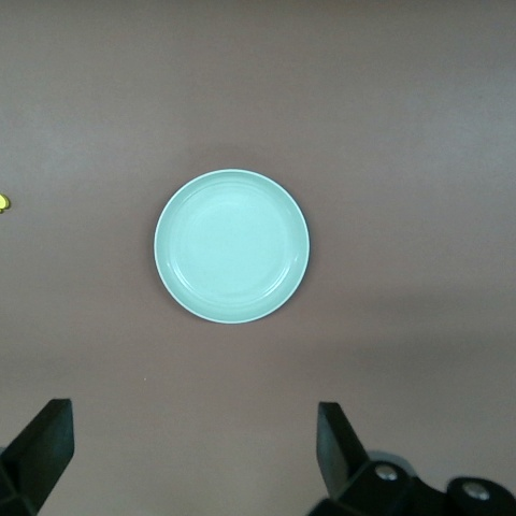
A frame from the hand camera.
To get the tool pointing straight at the green plate near 231,237, which way do I go and by how much?

2.2 centimetres right and 4.4 centimetres up.

How far must the jaws travel forward to reach the level of the green plate near 231,237?

39.5 centimetres.

